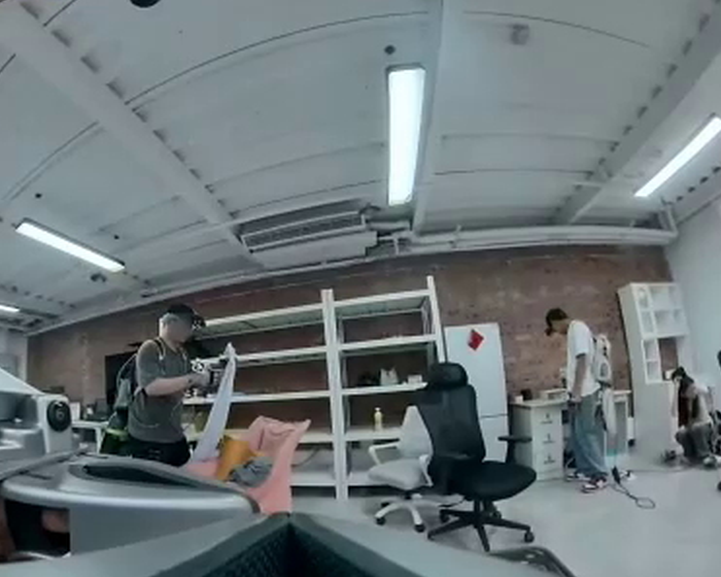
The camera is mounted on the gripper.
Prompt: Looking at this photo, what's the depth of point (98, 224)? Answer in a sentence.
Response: Point (98, 224) is at a depth of 6.6 feet.

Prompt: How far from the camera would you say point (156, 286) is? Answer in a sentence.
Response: The estimated depth of point (156, 286) from the camera is 10.5 feet.

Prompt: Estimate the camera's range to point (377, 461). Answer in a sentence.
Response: From where the picture was taken, point (377, 461) is about 6.2 feet away.

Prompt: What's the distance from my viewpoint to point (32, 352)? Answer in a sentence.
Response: The depth of point (32, 352) is 10.0 feet.

